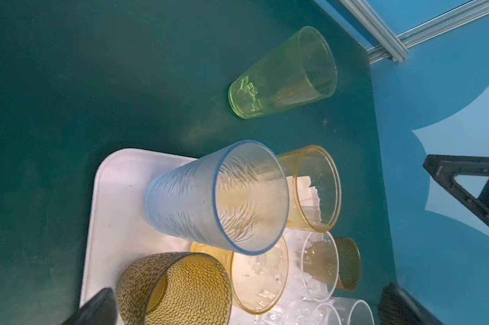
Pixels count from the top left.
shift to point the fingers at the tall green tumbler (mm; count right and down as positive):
(+54, -17)
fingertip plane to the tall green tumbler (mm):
244
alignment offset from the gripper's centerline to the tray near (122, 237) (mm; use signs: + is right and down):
(-122, +103)
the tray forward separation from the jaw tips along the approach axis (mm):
134
